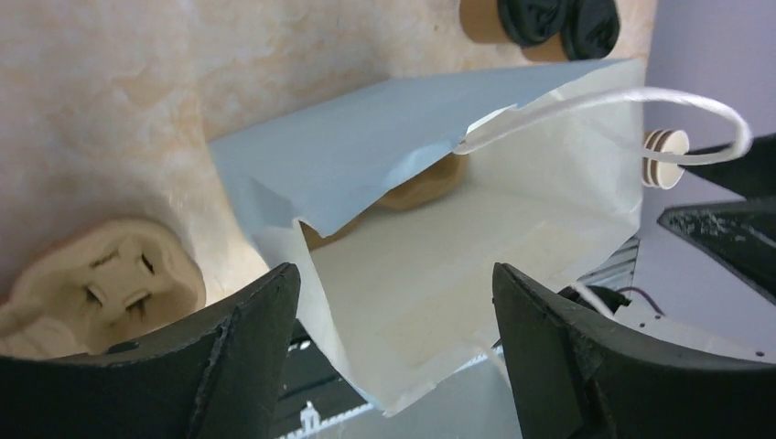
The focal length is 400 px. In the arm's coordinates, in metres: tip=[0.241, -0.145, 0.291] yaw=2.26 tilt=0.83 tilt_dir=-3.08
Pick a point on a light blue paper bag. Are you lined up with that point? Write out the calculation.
Light blue paper bag: pixel (540, 212)
Where the gripper would land, going straight down: (239, 183)
Error right in the image: about 0.186 m
Error up in the image: about -0.013 m
Image right, in the arm's axes = (cos(yaw), sin(yaw)) = (cos(2.26), sin(2.26)) = (-0.636, 0.772)
Image up, in the arm's axes = (-sin(yaw), cos(yaw)) = (-0.772, -0.636)
Move = error right * image right + error up * image up = 0.186 * (-0.636, 0.772) + (-0.013) * (-0.772, -0.636) = (-0.108, 0.152) m
Goal = tip + move = (0.241, -0.145) + (-0.108, 0.152) = (0.133, 0.007) m
Distance to move = sqrt((-0.108)^2 + 0.152^2) = 0.186 m
Lined up (within 0.02 m)? 0.186 >= 0.02, so no
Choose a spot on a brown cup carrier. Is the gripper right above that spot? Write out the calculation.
Brown cup carrier: pixel (112, 285)
Where the gripper would land, going straight down: (239, 183)
Error right in the image: about -0.110 m
Error up in the image: about -0.071 m
Image right, in the arm's axes = (cos(yaw), sin(yaw)) = (cos(2.26), sin(2.26)) = (-0.636, 0.772)
Image up, in the arm's axes = (-sin(yaw), cos(yaw)) = (-0.772, -0.636)
Move = error right * image right + error up * image up = -0.110 * (-0.636, 0.772) + (-0.071) * (-0.772, -0.636) = (0.125, -0.040) m
Goal = tip + move = (0.241, -0.145) + (0.125, -0.040) = (0.366, -0.185) m
Distance to move = sqrt(0.125^2 + (-0.040)^2) = 0.131 m
Lined up (within 0.02 m)? 0.131 >= 0.02, so no
